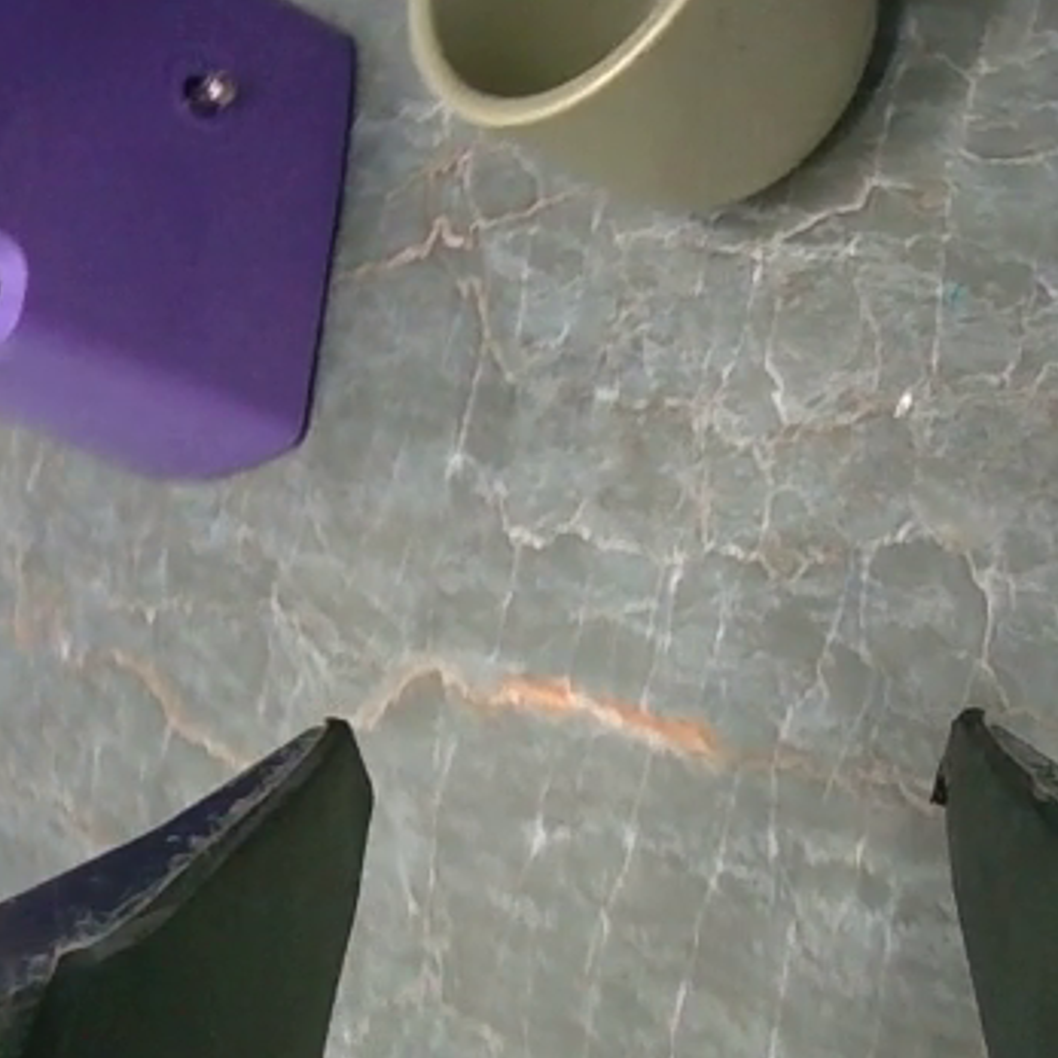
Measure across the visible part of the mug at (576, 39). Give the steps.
Physical size ≈ 7.2 cm
Edges: (413, 39), (870, 39)
Apparent size = 870 − 413 = 457 px
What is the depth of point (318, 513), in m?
0.29
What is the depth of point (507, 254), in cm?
26.9
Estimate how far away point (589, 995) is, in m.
0.23
